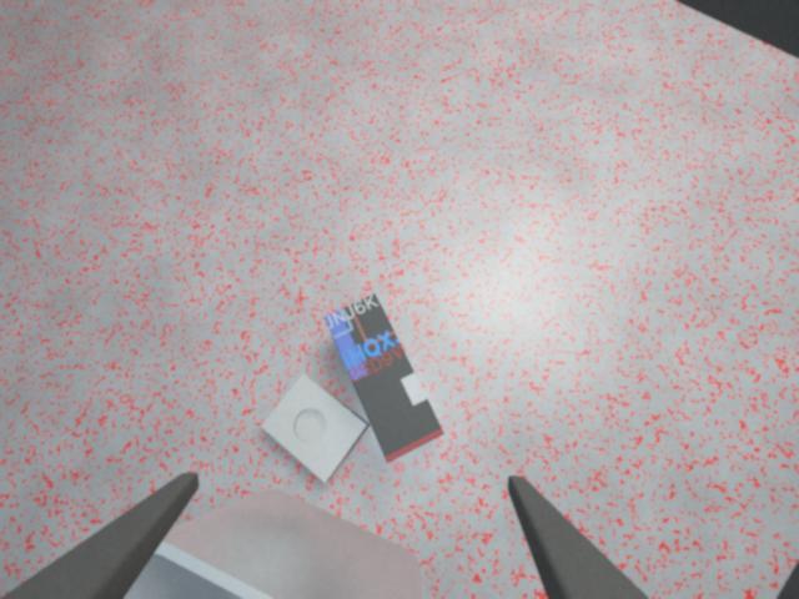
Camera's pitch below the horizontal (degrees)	71
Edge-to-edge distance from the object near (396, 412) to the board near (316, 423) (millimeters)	6
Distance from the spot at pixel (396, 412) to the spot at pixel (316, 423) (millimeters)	70
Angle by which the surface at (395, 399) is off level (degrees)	0
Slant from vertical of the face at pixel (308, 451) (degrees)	90
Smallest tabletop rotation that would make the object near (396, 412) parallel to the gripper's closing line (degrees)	64
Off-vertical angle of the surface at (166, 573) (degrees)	0
